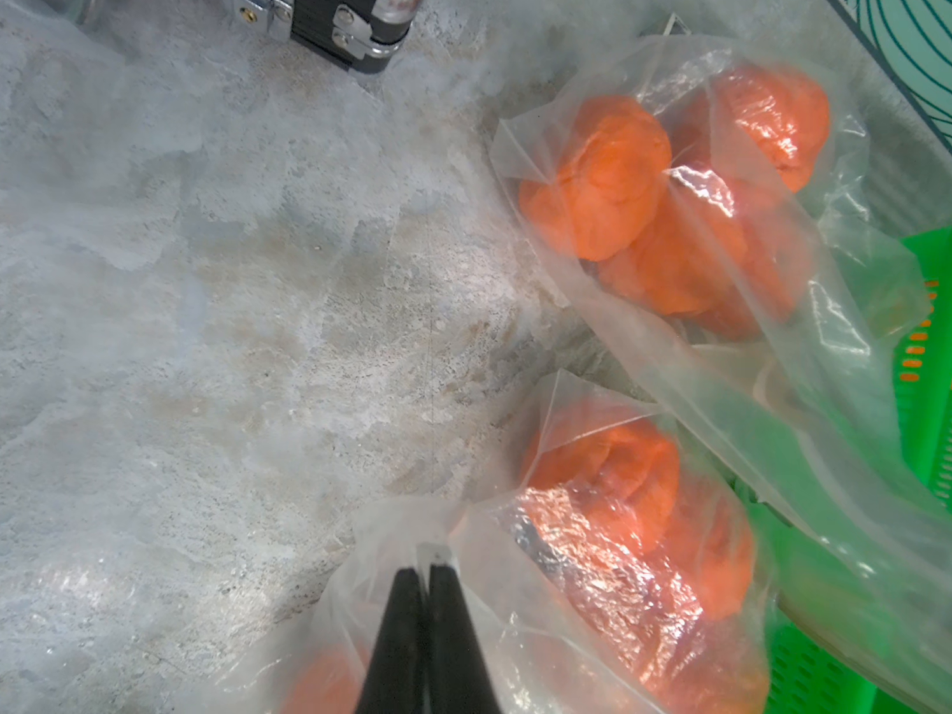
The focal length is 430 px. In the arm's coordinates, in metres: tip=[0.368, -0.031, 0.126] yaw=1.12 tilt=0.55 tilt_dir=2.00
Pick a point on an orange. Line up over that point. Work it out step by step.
Orange: at (588, 213)
Spot straight below the gripper: (333, 439)
Error right in the picture ≈ 0.099 m
Error up in the picture ≈ 0.096 m
Picture right, in the arm's axes = (cos(yaw), sin(yaw)) = (cos(1.12), sin(1.12)) = (0.436, 0.900)
Picture up, in the arm's axes = (-sin(yaw), cos(yaw)) = (-0.900, 0.436)
Move = error right * picture right + error up * picture up = 0.099 * (0.436, 0.900) + 0.096 * (-0.900, 0.436) = (-0.043, 0.131) m
Goal = tip + move = (0.368, -0.031) + (-0.043, 0.131) = (0.325, 0.100) m
Distance to move = sqrt((-0.043)^2 + 0.131^2) = 0.138 m
Already lined up (within 0.02 m)? 0.138 >= 0.02, so no
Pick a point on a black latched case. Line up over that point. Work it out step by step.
Black latched case: at (337, 1)
Spot straight below the gripper: (333, 439)
Error right in the picture ≈ -0.006 m
Error up in the picture ≈ 0.156 m
Picture right, in the arm's axes = (cos(yaw), sin(yaw)) = (cos(1.12), sin(1.12)) = (0.436, 0.900)
Picture up, in the arm's axes = (-sin(yaw), cos(yaw)) = (-0.900, 0.436)
Move = error right * picture right + error up * picture up = -0.006 * (0.436, 0.900) + 0.156 * (-0.900, 0.436) = (-0.143, 0.063) m
Goal = tip + move = (0.368, -0.031) + (-0.143, 0.063) = (0.225, 0.032) m
Distance to move = sqrt((-0.143)^2 + 0.063^2) = 0.156 m
Already lined up (within 0.02 m)? 0.156 >= 0.02, so no
